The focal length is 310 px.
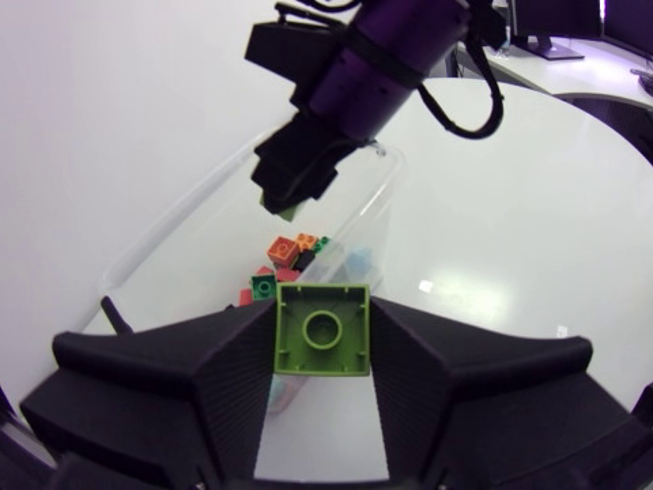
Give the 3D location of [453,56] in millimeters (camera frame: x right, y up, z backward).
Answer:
(577, 830, -1107)

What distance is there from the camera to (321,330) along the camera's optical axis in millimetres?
104

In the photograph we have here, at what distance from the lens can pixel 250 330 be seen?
0.236 ft

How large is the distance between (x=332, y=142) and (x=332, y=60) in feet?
0.15

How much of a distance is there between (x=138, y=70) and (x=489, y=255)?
0.62m

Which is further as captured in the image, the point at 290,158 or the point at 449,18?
the point at 290,158

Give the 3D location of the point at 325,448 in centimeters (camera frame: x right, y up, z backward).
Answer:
(0.0, -21.4, -27.3)

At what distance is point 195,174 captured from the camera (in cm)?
57.0

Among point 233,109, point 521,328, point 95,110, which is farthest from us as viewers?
point 233,109

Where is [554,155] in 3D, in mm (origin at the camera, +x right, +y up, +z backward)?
(466, 171, -483)

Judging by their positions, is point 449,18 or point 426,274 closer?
point 449,18

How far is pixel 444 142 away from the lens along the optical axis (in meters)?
0.57

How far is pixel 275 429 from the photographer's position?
0.965 feet

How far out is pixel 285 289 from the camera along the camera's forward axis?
4.17 inches

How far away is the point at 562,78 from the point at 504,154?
65.5 centimetres

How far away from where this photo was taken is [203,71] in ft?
1.62

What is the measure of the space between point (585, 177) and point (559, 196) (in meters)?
0.11

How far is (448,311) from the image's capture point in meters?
0.35

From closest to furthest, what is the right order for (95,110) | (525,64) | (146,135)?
(95,110)
(146,135)
(525,64)

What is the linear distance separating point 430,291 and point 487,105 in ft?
1.84

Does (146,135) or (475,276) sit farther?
(146,135)

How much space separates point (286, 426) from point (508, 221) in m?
0.41

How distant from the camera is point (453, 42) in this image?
12.6cm
